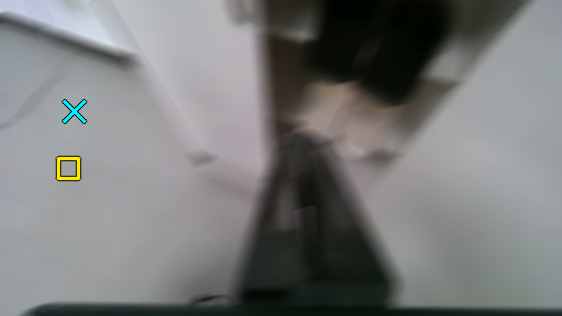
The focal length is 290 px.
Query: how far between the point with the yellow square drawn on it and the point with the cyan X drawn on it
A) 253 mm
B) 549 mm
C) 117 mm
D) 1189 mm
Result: A
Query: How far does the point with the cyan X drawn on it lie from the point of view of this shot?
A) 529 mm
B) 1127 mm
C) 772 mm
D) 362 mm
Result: B
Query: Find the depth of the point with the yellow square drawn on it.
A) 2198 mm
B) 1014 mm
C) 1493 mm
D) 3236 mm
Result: B
